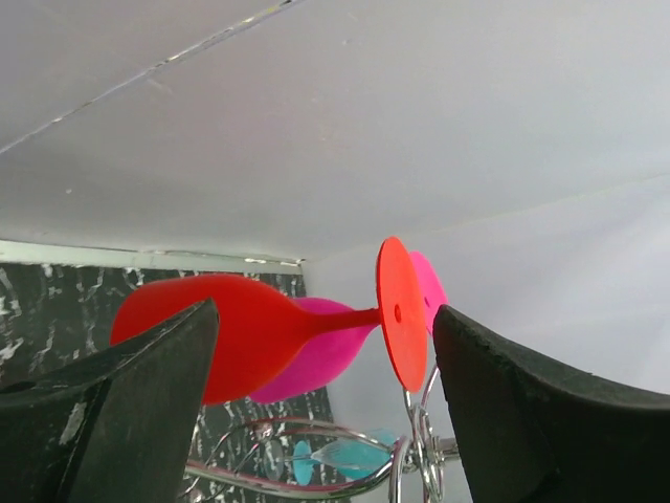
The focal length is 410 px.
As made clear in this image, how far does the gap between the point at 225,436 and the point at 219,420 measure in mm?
29

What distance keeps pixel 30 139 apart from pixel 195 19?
14.1 cm

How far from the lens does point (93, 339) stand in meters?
0.41

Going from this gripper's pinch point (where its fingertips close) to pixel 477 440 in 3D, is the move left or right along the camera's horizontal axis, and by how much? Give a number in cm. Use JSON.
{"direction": "right", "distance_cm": 3.9}

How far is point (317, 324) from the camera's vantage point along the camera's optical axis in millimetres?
220

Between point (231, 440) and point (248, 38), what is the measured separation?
527 millimetres

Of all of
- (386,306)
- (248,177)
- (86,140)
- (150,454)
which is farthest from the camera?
(248,177)

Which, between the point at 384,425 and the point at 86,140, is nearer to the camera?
the point at 86,140

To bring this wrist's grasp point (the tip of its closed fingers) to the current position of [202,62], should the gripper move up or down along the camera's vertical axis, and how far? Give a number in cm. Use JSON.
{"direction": "up", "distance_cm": 12.7}

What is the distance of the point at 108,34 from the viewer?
0.19m

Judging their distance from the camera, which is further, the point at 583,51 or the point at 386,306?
the point at 583,51

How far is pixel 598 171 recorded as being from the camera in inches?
27.19

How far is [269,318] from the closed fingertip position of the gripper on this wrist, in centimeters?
8.1

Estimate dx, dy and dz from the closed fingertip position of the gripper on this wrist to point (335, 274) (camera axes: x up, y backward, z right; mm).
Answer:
(-29, -859, 22)

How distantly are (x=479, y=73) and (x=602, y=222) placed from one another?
66.2cm

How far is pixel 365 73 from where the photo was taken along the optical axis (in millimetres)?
281

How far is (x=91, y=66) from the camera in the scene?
20.9 cm

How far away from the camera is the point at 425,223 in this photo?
0.86 meters

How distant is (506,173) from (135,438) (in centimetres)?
62.5

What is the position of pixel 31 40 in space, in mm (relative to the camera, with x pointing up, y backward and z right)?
(97, -184, -134)

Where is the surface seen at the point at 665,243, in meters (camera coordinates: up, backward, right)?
(0.020, -0.767, 0.640)

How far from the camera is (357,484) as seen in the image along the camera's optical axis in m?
0.28

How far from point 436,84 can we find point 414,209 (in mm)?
408

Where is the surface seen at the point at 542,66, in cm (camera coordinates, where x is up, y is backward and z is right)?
(15.0, -32.4, 17.2)

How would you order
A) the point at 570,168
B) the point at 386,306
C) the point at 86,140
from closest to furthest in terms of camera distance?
the point at 386,306 → the point at 86,140 → the point at 570,168

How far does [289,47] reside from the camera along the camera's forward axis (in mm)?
237

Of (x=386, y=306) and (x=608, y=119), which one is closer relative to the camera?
(x=386, y=306)
